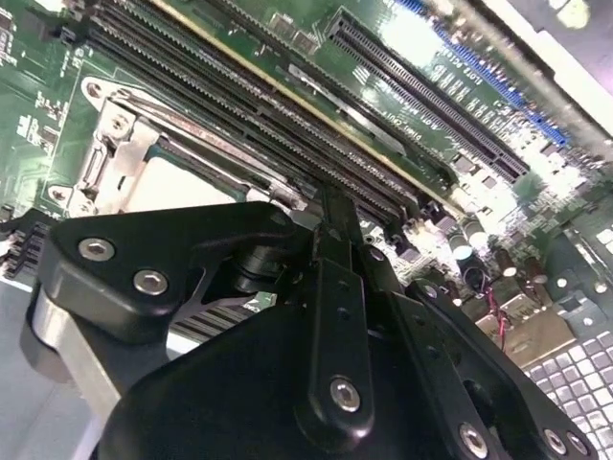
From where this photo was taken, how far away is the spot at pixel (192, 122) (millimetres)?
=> roughly 143 mm
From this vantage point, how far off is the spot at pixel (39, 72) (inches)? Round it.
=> roughly 5 in
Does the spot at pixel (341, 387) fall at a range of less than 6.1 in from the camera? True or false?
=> true
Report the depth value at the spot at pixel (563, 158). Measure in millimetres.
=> roughly 148 mm
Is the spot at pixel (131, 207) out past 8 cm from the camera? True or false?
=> true
